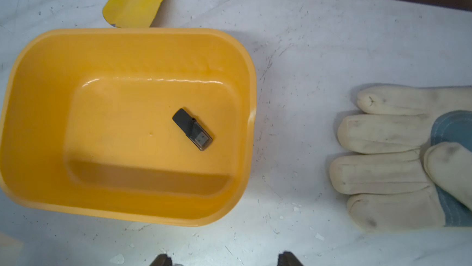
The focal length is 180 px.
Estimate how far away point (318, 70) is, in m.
0.221
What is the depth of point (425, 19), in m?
0.214
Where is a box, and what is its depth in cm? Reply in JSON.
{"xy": [34, 125], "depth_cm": 20.2}
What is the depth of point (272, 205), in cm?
20.9
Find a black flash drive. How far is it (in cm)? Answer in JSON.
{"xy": [191, 128], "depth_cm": 21.6}
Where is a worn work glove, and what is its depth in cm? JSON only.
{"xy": [404, 156], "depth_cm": 19.1}
